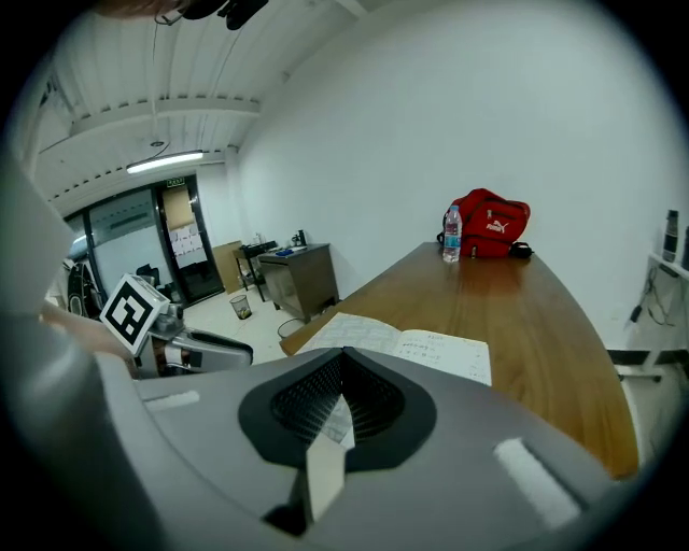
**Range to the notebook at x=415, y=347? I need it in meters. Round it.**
0.23 meters

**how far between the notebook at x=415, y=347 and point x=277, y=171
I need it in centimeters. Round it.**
215 centimeters

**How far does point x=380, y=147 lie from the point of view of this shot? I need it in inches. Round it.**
35 inches

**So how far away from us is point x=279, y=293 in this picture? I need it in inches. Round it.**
65 inches

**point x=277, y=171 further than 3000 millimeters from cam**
No

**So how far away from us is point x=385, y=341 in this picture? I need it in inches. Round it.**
10 inches

